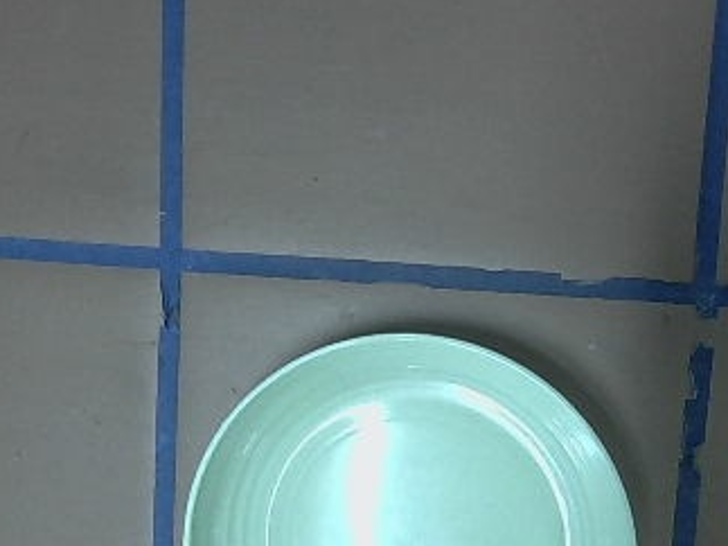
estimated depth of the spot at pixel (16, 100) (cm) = 50.0
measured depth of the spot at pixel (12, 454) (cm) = 50.9
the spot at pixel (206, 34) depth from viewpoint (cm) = 48.2
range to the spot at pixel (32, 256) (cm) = 50.2
